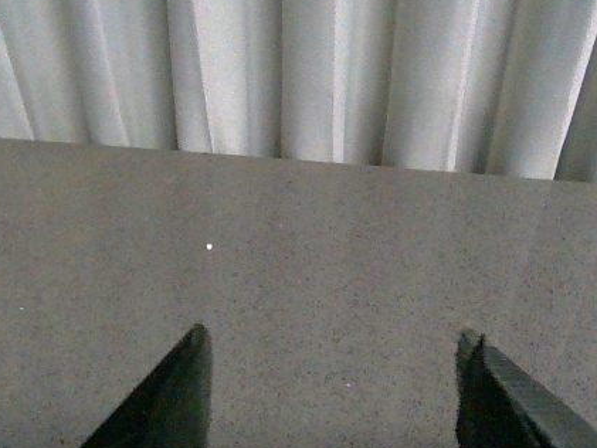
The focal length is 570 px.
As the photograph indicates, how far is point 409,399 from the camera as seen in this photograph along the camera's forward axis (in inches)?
15.52

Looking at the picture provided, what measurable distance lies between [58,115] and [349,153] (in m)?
0.382

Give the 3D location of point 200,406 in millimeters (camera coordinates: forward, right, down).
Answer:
(89, -16, 29)

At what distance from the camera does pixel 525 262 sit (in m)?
0.544

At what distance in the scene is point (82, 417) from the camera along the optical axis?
36.8 cm

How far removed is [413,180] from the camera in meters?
0.694

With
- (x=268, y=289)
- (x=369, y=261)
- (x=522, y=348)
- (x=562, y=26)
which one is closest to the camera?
(x=522, y=348)

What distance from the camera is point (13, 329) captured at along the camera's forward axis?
437 mm

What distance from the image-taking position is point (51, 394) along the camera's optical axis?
38.3 cm

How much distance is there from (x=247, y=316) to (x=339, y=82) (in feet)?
1.074

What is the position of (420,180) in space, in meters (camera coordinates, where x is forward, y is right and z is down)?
(0.695, 0.148, -0.053)

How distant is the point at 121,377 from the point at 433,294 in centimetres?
26.7

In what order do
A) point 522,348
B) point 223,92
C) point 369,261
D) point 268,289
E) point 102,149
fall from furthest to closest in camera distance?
point 102,149 → point 223,92 → point 369,261 → point 268,289 → point 522,348

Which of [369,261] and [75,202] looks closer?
[369,261]

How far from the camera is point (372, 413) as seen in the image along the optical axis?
38.1 cm

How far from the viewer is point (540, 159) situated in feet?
2.246

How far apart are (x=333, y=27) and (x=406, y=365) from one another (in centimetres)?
37.5

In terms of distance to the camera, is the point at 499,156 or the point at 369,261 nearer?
the point at 369,261

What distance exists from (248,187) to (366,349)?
286mm

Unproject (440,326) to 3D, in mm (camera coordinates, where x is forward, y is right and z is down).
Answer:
(460, 114, 83)

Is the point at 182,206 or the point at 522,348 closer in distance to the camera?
the point at 522,348

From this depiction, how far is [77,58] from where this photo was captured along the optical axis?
2.187 feet

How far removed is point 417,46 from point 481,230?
0.216 meters
